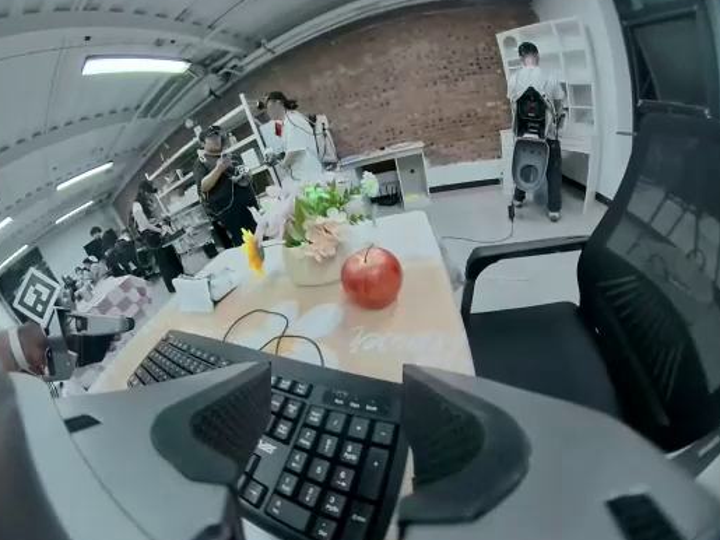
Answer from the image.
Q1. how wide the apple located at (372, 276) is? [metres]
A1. 0.075 metres

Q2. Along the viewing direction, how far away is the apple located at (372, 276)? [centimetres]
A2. 24.6 centimetres

